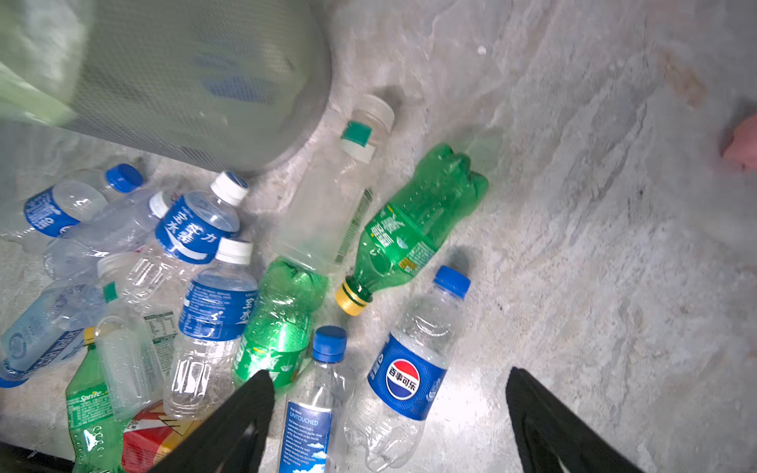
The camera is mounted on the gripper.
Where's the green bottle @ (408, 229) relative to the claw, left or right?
right
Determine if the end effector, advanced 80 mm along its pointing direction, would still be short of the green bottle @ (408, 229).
yes
